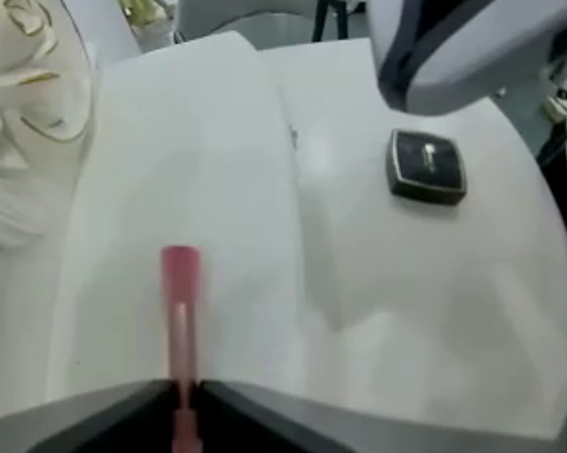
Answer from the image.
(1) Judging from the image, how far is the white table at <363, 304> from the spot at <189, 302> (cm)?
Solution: 15.2
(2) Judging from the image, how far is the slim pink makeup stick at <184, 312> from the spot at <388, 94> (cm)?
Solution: 11.6
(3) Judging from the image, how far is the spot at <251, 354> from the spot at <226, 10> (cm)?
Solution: 100.9
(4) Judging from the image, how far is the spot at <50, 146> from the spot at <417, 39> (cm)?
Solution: 18.5
